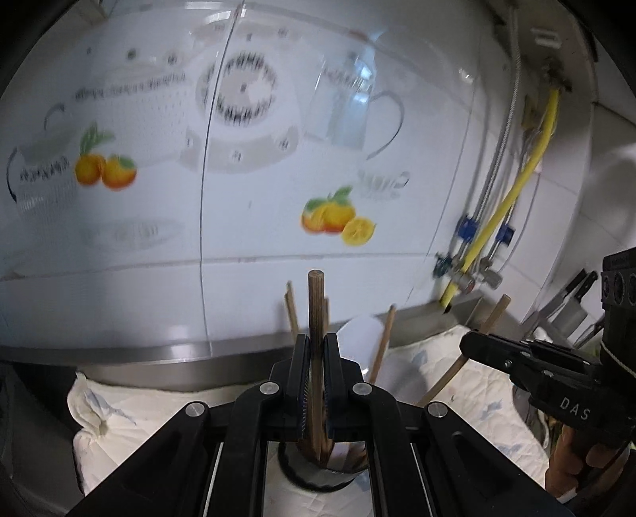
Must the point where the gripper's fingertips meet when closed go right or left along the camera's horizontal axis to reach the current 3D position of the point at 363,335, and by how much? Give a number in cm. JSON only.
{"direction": "right", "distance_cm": 4.8}

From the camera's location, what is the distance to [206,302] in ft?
0.80

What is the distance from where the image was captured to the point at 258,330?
29.9 centimetres

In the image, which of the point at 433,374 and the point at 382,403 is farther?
the point at 433,374

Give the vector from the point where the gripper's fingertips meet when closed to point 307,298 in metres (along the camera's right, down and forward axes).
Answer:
(-0.015, -0.008, 0.175)

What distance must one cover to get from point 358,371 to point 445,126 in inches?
12.70

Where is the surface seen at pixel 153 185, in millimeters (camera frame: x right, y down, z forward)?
(-137, -76, 159)

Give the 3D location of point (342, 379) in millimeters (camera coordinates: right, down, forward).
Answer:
(9, 38, 85)

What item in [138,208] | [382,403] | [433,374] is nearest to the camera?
[382,403]

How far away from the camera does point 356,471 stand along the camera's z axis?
0.576 ft

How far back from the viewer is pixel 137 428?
0.713 ft

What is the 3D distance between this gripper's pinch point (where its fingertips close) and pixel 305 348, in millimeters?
20

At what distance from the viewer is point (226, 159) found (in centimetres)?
17.9

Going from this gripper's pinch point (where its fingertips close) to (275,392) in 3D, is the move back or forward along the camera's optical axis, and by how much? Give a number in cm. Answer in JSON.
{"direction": "back", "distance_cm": 5.2}

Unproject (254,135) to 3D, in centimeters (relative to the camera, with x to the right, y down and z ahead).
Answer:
(-5.4, -11.9, 17.7)

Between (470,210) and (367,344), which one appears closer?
(367,344)

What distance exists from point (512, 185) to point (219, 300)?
59.4 centimetres

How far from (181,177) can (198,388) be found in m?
0.25

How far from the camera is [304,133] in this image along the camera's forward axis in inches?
7.64

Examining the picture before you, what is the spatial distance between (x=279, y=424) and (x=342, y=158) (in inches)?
9.02

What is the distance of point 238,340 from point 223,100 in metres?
0.26

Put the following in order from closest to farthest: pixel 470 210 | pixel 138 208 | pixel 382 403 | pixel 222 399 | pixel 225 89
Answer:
pixel 382 403 < pixel 225 89 < pixel 138 208 < pixel 222 399 < pixel 470 210

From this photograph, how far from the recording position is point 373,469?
0.179ft

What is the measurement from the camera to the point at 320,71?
16.3cm

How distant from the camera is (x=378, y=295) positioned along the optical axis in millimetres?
369

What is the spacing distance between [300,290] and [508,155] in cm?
48.4
